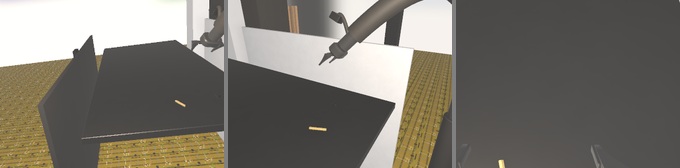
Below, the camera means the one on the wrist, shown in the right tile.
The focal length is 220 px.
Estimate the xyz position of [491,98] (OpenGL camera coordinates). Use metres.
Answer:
(-0.149, -0.029, -0.404)

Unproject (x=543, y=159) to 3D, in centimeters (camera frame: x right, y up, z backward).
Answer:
(-3.9, -12.6, -34.3)

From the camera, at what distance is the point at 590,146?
0.34m

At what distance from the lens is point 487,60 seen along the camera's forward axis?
1.461 feet

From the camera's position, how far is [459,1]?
1.833 feet

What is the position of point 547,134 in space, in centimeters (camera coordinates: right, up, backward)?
(-3.4, -8.6, -36.2)

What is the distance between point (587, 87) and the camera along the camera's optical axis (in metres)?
0.39

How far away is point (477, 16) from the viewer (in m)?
0.51

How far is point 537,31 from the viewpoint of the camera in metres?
0.46

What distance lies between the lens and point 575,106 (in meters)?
0.38

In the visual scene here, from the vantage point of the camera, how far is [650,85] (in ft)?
1.24

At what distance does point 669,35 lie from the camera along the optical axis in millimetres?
418
